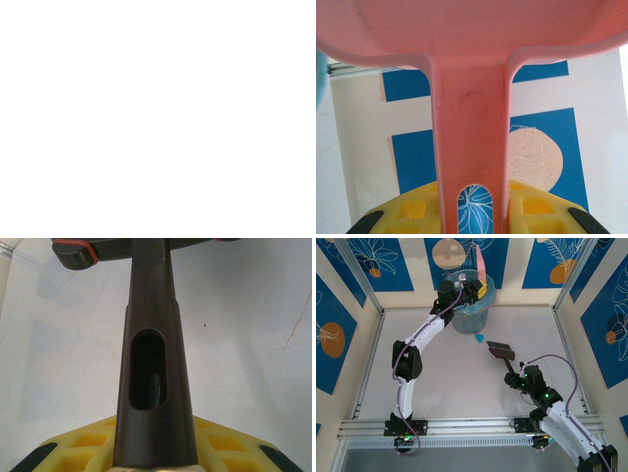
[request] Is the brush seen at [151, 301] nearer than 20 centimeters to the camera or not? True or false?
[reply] true
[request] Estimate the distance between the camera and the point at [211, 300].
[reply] around 19.1 centimeters
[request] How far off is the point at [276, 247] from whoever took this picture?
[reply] around 16.3 centimeters
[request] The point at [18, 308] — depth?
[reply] around 55.5 centimeters
